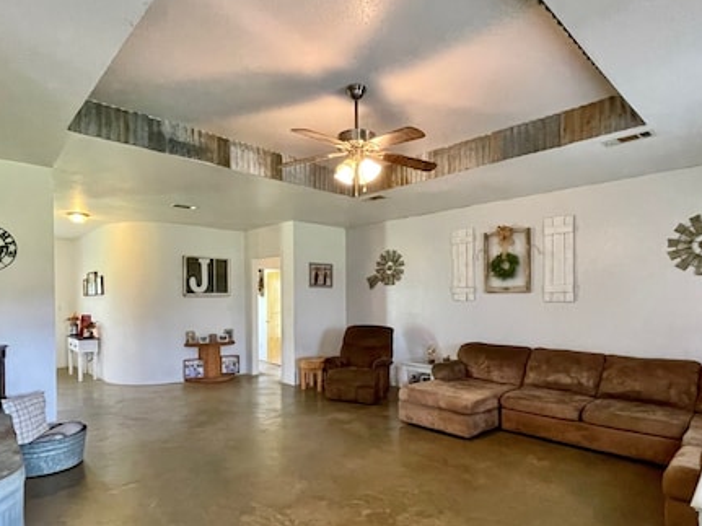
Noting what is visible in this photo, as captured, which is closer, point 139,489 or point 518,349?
point 139,489

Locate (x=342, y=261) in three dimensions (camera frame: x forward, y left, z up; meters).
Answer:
(7.78, 0.14, 0.00)

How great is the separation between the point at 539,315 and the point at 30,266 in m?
5.21

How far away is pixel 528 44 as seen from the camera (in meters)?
2.70

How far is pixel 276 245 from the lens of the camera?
747 centimetres

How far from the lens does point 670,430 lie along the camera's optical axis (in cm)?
344

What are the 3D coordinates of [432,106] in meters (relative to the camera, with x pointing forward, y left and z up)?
(3.55, -0.63, 1.19)

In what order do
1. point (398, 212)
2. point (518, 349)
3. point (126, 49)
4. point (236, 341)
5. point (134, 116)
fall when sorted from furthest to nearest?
point (236, 341) > point (398, 212) > point (518, 349) > point (134, 116) > point (126, 49)

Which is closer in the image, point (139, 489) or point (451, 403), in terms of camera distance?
point (139, 489)

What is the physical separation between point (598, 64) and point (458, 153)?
6.29 feet

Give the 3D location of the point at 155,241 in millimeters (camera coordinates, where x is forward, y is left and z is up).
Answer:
(7309, 3155, 311)

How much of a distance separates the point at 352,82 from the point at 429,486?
2.91m

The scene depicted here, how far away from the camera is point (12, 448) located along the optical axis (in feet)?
7.90

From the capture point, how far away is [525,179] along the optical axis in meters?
4.69

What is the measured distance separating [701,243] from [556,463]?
8.28 ft

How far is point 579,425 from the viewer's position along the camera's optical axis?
3944 millimetres

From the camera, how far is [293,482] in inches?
127

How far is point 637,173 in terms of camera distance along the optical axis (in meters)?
4.49

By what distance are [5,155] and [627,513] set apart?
5.21 metres

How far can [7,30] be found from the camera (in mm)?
2018

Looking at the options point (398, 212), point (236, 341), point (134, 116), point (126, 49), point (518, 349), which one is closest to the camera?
point (126, 49)

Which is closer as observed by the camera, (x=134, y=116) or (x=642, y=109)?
(x=642, y=109)

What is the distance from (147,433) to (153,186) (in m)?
2.60
